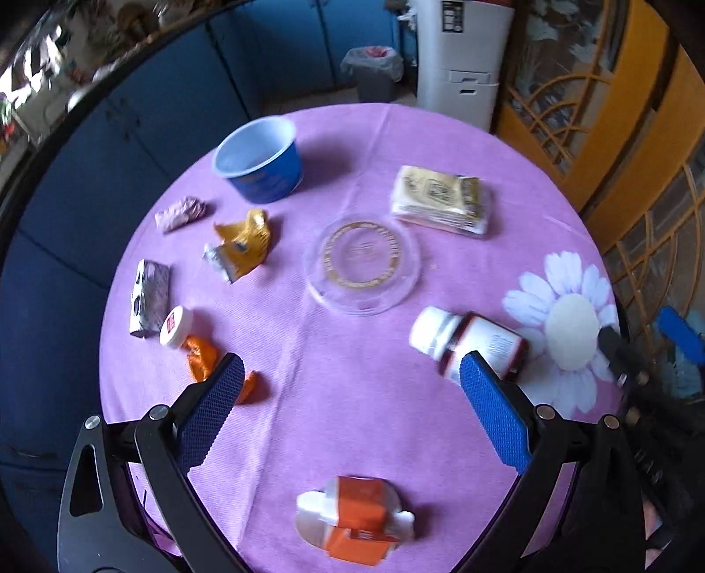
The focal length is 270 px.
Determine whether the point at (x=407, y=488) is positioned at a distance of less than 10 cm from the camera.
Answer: Nope.
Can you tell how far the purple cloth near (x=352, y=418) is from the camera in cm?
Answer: 16.3 cm.
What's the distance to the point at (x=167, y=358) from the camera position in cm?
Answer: 19.8 cm.
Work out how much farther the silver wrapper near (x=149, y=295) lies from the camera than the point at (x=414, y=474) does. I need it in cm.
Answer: 6.7 cm.
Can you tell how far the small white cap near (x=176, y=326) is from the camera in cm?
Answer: 18.5 cm.
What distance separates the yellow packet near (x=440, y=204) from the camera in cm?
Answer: 19.4 cm.
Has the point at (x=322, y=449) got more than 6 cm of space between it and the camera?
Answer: Yep.
